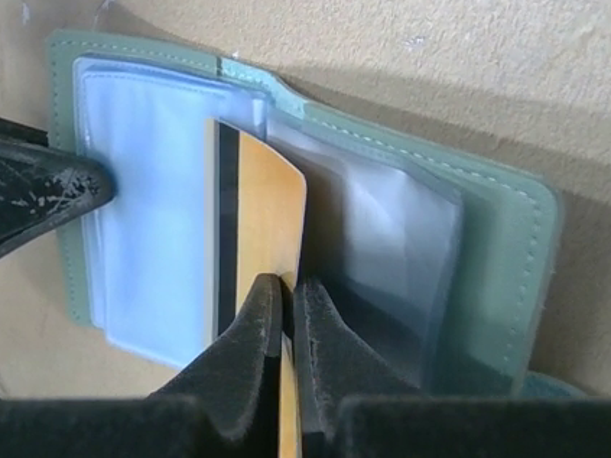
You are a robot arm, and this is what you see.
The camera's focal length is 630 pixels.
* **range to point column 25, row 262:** 0.281 m
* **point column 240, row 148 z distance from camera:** 0.160 m
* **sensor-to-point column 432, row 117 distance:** 0.130 m
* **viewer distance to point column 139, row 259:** 0.201 m
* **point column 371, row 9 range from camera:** 0.132 m
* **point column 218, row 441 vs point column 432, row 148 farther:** point column 432, row 148
